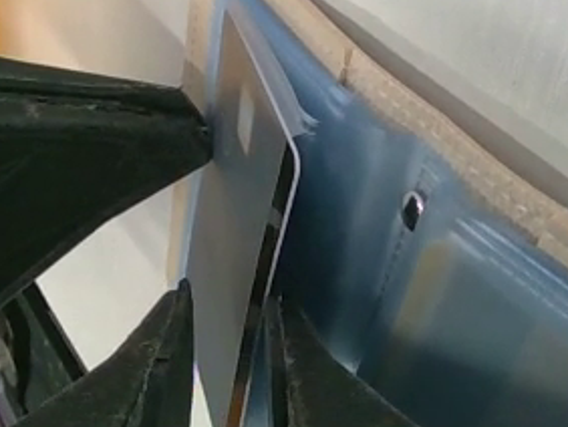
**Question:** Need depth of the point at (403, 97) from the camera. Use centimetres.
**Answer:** 12.1 cm

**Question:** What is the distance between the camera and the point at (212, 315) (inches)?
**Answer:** 7.2 in

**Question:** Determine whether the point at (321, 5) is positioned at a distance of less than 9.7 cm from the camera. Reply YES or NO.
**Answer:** NO

